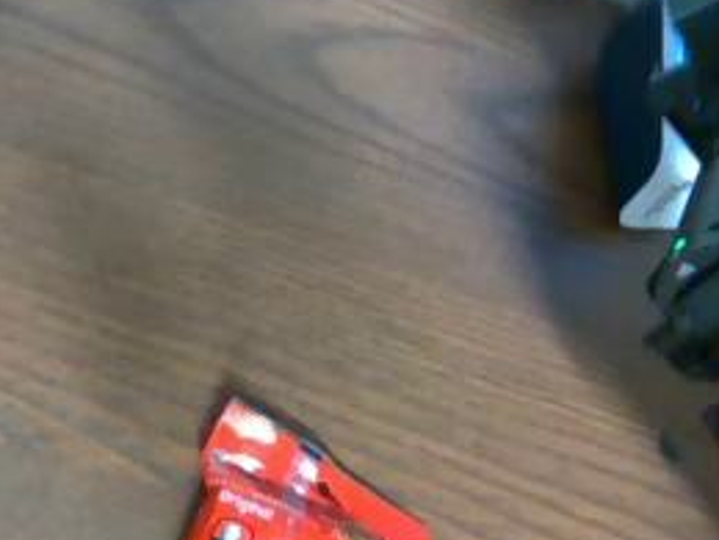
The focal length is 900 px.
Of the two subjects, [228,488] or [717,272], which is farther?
[228,488]

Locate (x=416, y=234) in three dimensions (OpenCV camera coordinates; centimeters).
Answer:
(2.8, -1.9, 49.6)

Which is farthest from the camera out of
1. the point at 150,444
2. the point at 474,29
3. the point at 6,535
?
the point at 474,29

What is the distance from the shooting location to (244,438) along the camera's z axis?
0.406m

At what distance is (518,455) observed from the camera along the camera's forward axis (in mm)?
469

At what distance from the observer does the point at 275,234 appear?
1.535ft

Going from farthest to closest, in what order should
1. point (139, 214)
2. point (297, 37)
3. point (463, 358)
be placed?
point (297, 37)
point (463, 358)
point (139, 214)

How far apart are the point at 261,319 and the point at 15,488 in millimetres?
145

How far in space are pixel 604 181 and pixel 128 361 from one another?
292mm

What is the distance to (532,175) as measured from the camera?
1.750 ft

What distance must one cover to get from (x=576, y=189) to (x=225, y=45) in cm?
21.3

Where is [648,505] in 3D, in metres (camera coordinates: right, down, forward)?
(0.143, 0.120, 0.483)

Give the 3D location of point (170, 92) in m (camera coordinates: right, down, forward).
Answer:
(-0.102, -0.095, 0.477)

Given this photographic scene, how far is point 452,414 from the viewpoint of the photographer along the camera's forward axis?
1.525ft

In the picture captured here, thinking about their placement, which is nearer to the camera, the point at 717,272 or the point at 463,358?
the point at 717,272

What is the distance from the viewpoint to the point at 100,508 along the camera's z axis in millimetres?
389

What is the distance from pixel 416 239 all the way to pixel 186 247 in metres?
0.124

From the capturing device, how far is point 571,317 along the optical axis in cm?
50.9

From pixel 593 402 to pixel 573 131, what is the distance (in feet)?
0.525

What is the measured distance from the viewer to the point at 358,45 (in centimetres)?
52.7

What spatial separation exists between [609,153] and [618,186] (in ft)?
0.064

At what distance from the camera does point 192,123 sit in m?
0.474

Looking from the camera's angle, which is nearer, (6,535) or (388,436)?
(6,535)
